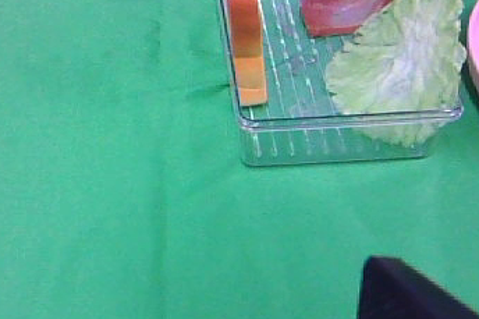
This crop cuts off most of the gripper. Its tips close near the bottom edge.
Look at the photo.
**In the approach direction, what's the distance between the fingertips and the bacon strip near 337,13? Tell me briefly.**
The bacon strip near 337,13 is 42 cm ahead.

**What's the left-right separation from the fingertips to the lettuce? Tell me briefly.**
Roughly 17 cm to the right for the lettuce.

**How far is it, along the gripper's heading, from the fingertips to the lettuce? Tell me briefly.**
Approximately 35 cm.

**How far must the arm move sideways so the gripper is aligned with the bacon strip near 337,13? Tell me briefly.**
That's 14 cm to the right.

